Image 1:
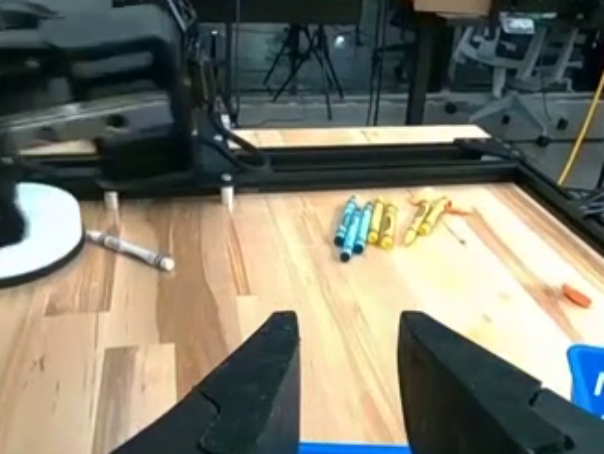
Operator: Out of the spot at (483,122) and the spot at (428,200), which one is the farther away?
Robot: The spot at (483,122) is farther.
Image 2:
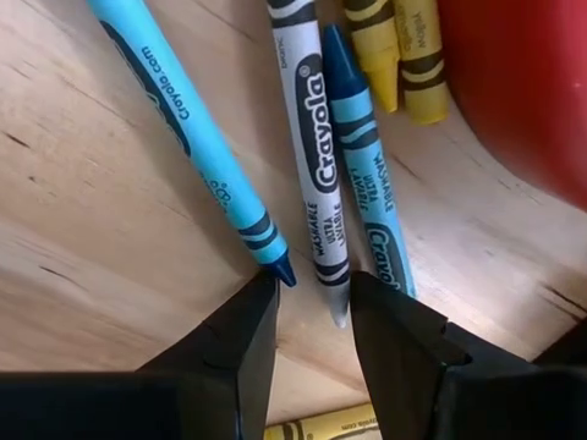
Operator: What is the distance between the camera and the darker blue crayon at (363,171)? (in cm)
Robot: About 8.4 centimetres from the camera.
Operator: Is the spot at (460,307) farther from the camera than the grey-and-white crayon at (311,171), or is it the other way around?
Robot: Looks like the spot at (460,307).
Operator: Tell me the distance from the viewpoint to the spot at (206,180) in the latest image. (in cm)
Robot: It's about 7.9 centimetres away.
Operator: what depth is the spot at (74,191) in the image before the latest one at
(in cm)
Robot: 55.8 centimetres.
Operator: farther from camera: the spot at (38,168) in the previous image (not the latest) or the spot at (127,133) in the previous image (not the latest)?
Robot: The spot at (38,168) in the previous image (not the latest) is more distant.
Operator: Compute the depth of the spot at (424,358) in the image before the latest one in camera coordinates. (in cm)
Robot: That's 8.8 centimetres.
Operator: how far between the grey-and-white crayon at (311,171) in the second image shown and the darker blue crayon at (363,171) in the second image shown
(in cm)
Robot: roughly 1.2 centimetres
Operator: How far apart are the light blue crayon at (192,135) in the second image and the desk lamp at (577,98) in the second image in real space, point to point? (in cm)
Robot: Straight line: 6.4 centimetres.
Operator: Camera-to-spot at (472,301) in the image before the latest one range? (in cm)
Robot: Roughly 44.8 centimetres.
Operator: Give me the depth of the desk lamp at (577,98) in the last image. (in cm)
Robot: About 6.3 centimetres.
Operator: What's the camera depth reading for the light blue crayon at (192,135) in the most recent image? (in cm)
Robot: Depth: 7.3 centimetres.
